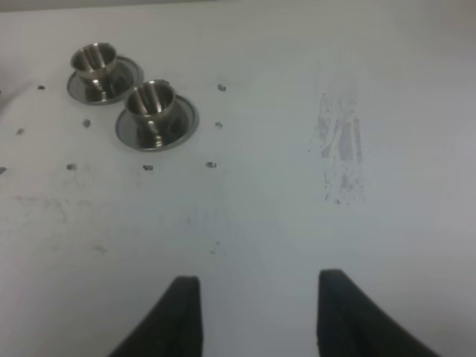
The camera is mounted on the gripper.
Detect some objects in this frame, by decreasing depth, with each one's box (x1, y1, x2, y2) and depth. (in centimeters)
metal saucer: [67, 57, 144, 105]; 59.4 cm
metal cup: [71, 43, 117, 83]; 58.4 cm
metal saucer: [115, 96, 199, 152]; 52.7 cm
metal cup: [125, 80, 176, 147]; 52.3 cm

